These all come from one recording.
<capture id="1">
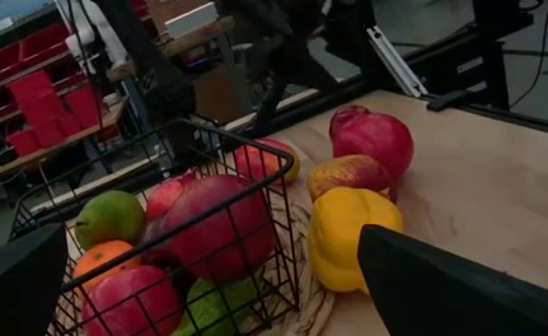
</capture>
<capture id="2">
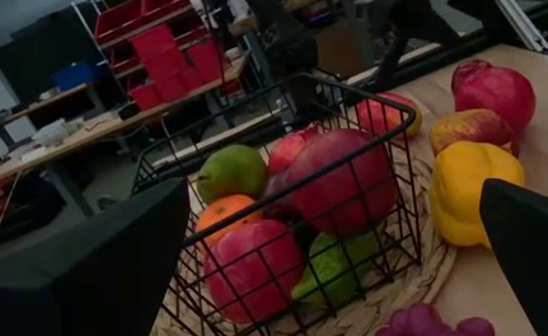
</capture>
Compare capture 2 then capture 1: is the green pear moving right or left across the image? left
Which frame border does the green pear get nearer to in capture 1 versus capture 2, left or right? left
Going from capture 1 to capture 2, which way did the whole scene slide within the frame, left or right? right
